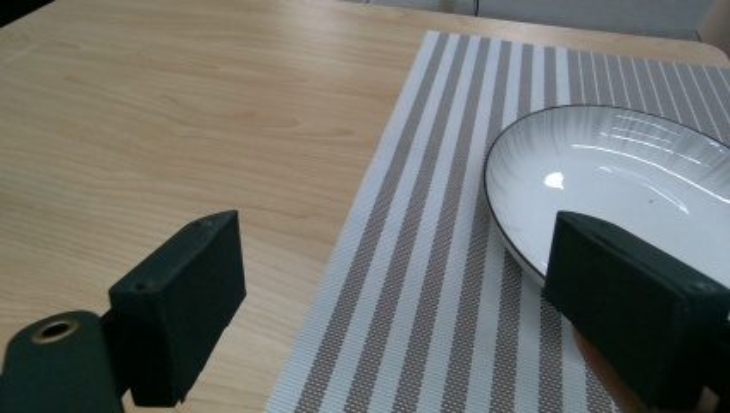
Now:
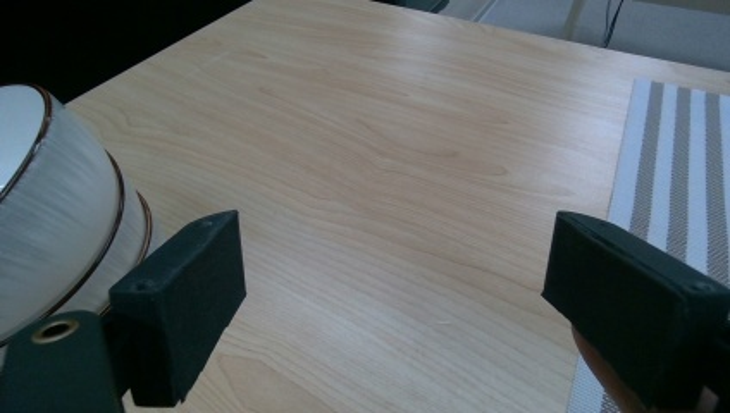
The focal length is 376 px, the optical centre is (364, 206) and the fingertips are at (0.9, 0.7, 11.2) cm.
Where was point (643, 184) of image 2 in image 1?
[413, 117]
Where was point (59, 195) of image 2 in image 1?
out of view
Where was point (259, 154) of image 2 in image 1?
[56, 139]
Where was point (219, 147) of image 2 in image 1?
[13, 138]
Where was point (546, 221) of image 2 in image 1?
[323, 158]
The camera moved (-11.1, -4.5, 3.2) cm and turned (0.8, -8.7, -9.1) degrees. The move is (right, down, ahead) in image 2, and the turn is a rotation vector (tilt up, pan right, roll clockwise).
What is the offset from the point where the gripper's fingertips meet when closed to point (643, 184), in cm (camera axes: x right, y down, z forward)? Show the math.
Match in image 1: (413, 117)
Lens distortion: small
With the camera's turn undone = (413, 117) rotated by (-0.8, 8.7, 9.1) degrees = (486, 133)
Disparity in x = 486 − 643 = -157 px
Pixels from centre = 486 − 364 = 122 px
Depth = (focal length × move right − pixels from centre × move ahead) ÷ disparity = (376 × (-11.1) − 122 × 3.2) ÷ (-157) = (-4173.6 − 390.4) ÷ (-157) = -4564 ÷ (-157) = 29.1 cm
Right of the camera ≈ 21.9 cm
Down from the camera ≈ -1.6 cm
From the fingertips = (right, down, depth) − fingertips = (21.9, -1.6, 29.1) − (0.9, 0.7, 11.2) = (21.0, -2.3, 17.9) cm
Between the fingers? no
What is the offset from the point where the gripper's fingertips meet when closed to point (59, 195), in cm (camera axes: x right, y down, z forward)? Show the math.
Match in image 1: out of view, so can't triangulate
Depth ≈ 13.1 cm
Right of the camera ≈ -10.8 cm
Down from the camera ≈ -0.4 cm
From the fingertips = (right, down, depth) − fingertips = (-10.8, -0.4, 13.1) − (0.9, 0.7, 11.2) = (-11.7, -1.1, 1.9) cm
Between the fingers? no
